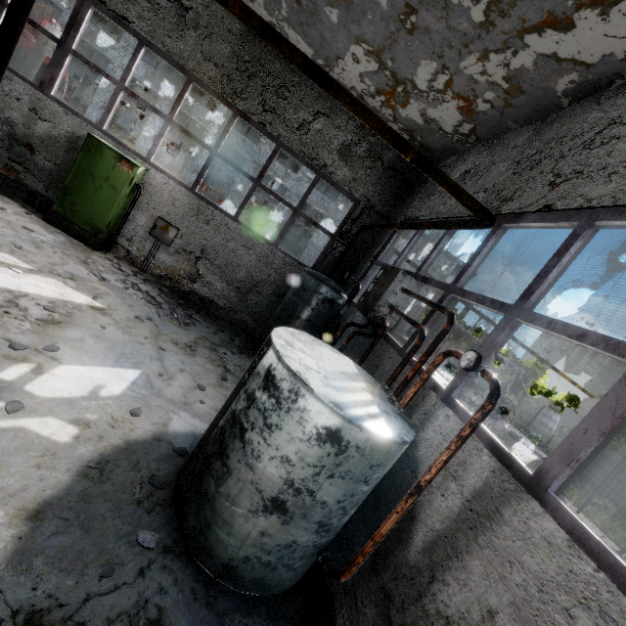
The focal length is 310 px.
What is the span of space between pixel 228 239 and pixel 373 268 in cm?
415

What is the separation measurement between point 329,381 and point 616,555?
88.0 inches

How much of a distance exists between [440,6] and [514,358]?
5203 cm

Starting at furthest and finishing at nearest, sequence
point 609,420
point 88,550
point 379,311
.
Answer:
point 379,311 > point 88,550 > point 609,420

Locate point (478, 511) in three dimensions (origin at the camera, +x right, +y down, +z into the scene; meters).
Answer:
(1.32, 1.58, 2.50)

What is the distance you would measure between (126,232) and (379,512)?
8953mm

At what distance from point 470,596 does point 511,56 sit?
620 cm

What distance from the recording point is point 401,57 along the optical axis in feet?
18.6

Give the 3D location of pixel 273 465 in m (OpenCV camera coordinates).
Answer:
(-0.37, 1.40, 2.89)

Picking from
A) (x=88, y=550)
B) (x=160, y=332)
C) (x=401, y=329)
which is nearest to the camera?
(x=88, y=550)

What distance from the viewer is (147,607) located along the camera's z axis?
8.48 ft

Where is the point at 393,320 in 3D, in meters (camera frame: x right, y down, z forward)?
(1.45, 0.13, 5.61)

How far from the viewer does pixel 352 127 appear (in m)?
8.47

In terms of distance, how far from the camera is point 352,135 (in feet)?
28.0

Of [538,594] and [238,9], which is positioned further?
[238,9]

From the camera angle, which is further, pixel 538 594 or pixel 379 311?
pixel 379 311

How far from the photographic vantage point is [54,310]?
201 inches

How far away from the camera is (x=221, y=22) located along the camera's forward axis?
760 cm

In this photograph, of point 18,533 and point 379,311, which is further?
point 379,311

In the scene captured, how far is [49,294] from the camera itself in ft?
17.8

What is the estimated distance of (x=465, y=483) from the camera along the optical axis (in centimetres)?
273

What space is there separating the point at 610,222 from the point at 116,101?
10175mm

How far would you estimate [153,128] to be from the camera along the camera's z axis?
28.3 meters
